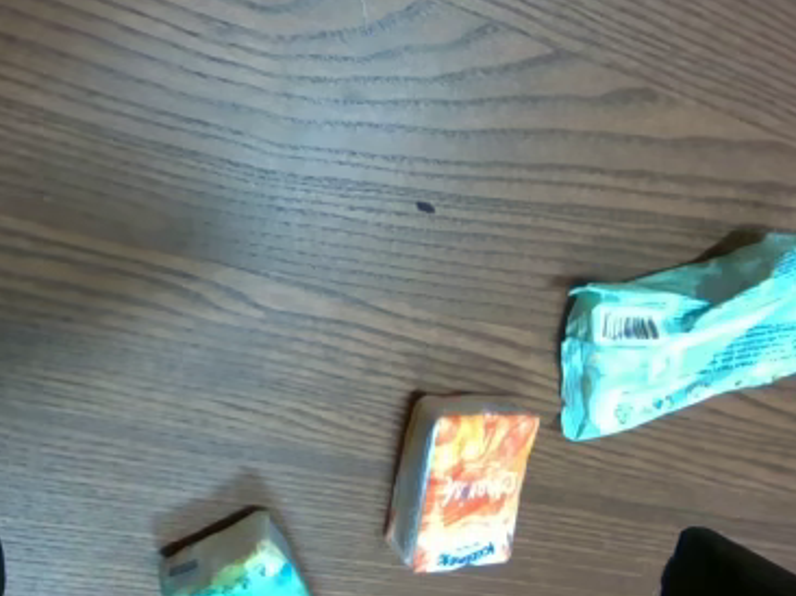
Prompt: With pixel x growing to the right, is the x of the orange packet at (468, 440) minus the x of the teal packet at (681, 336) negative or positive?
Response: negative

Prompt: Which direction would be a mistaken instruction for sliding from the teal packet at (681, 336) over to the orange packet at (468, 440) in this image, left or right?
Response: right

